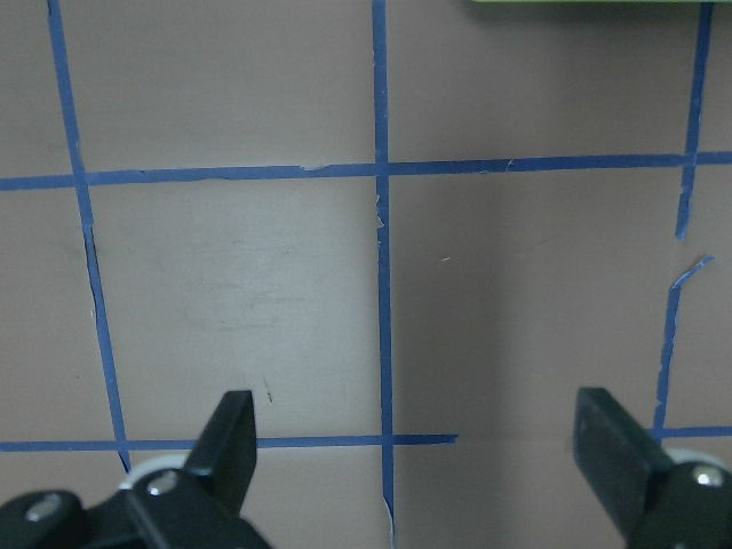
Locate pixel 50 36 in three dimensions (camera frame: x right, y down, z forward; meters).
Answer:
(-0.239, -0.174, 0.392)

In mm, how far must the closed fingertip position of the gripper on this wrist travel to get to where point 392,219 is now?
277

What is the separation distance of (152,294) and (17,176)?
0.14 metres

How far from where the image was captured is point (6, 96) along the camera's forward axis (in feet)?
1.32

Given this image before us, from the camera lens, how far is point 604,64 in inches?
15.52

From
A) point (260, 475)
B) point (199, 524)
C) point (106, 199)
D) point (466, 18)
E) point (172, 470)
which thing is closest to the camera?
point (199, 524)

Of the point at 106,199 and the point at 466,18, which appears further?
the point at 106,199

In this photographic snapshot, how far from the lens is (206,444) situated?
4.52 inches

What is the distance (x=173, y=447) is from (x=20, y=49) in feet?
1.12

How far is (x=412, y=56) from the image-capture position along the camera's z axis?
394mm

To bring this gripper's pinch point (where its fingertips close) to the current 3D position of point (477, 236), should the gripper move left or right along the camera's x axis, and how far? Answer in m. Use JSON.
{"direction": "right", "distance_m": 0.070}

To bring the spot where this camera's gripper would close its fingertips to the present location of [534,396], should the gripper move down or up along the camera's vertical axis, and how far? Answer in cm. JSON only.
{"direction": "down", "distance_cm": 6.8}

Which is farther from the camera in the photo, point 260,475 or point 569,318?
point 260,475

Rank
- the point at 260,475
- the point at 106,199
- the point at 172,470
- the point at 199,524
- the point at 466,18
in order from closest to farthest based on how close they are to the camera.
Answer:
the point at 199,524
the point at 172,470
the point at 466,18
the point at 106,199
the point at 260,475

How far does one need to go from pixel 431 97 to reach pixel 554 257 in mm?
160

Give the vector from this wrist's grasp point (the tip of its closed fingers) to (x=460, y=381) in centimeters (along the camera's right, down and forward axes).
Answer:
(6.1, 5.5, 29.9)

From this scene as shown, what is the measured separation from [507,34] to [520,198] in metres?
0.12

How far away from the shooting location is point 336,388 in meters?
0.46

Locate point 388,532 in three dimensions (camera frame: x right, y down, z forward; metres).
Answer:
(0.012, 0.242, 0.497)

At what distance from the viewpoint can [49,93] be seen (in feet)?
1.32

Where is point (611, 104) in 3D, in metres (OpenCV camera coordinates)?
(0.177, -0.126, 0.401)

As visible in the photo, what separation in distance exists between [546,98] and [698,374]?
26.9cm

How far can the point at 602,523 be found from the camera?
49.3cm

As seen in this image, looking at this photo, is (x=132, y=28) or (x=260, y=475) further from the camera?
(x=260, y=475)

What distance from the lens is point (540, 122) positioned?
405mm

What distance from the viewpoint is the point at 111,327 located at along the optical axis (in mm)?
448
